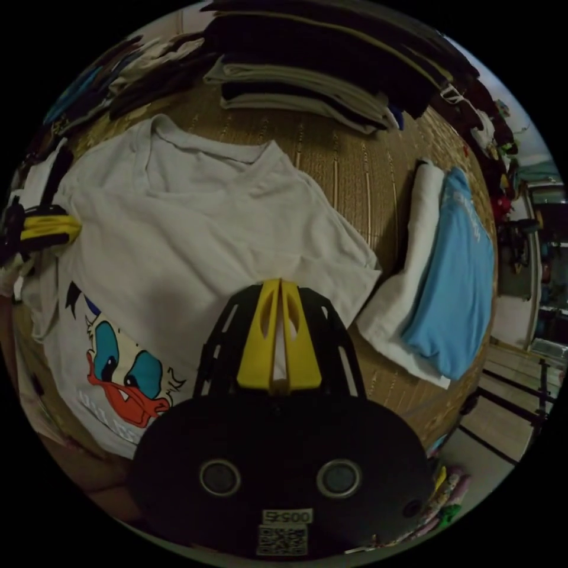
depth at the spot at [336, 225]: 20 centimeters
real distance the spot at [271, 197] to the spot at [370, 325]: 20 centimeters
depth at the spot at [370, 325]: 19 centimeters
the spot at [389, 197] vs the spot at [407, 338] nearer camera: the spot at [407, 338]
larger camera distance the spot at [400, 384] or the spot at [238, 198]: the spot at [400, 384]
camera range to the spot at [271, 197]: 19 centimeters
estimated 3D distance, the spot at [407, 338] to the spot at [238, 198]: 26 centimeters
